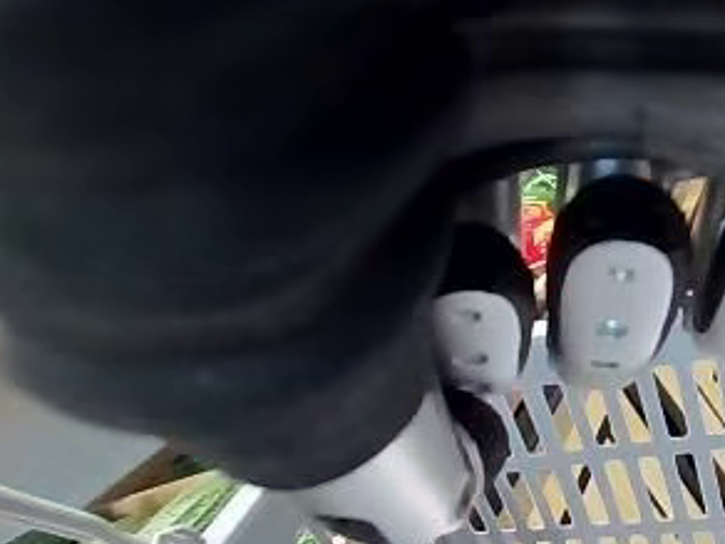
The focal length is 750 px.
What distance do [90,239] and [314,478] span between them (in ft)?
0.111

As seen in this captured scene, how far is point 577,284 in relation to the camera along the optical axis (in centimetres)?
8.5

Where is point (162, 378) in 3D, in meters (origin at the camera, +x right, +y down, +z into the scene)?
(-0.017, 0.009, 0.067)

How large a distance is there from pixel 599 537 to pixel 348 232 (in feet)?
0.991

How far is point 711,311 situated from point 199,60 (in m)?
0.066

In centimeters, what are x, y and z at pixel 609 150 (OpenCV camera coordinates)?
(2.2, -1.1, 6.8)

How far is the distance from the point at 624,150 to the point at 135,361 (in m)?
0.046

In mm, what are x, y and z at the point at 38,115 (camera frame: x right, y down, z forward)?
(-19, -9, 51)

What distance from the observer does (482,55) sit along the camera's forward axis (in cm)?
6.4

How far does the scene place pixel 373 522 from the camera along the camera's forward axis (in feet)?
0.294

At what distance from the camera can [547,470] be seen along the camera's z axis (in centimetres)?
31.4

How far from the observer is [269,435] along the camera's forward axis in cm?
7.0

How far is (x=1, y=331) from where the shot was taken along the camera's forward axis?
6.6cm

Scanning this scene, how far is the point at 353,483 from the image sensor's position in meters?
0.081

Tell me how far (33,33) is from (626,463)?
29.3cm

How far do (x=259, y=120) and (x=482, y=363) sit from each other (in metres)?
0.049

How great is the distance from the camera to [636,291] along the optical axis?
0.274ft

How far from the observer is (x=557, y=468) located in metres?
0.311
